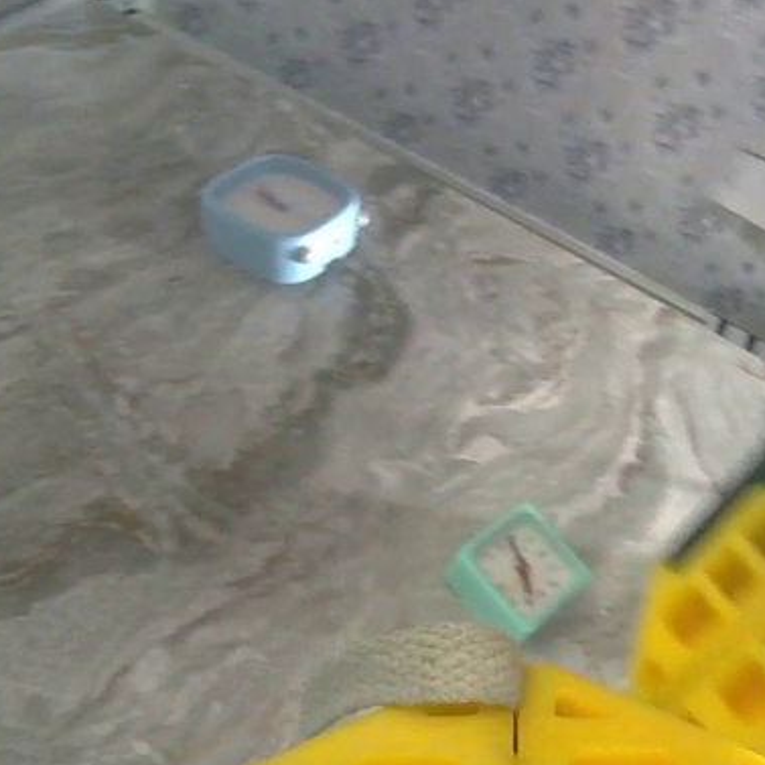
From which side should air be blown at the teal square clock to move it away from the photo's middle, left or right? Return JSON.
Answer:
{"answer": "left"}
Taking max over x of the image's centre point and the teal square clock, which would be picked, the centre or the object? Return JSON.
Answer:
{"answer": "the object"}
